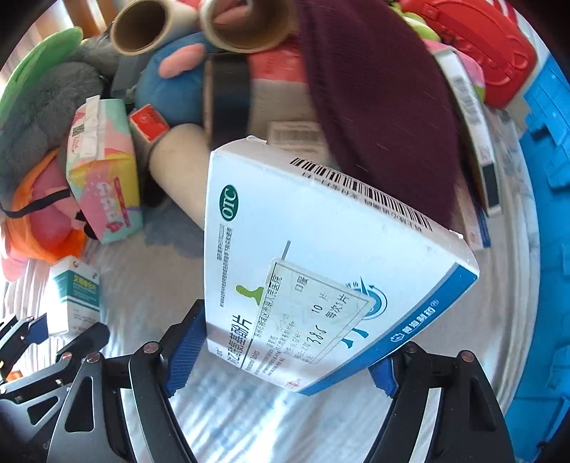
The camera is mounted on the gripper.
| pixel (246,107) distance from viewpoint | 8.0 cm |
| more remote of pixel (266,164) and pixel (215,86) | Pixel (215,86) |
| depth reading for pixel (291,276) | 6.2 cm |
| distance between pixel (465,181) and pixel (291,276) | 19.8 cm |
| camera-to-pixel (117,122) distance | 9.4 cm |
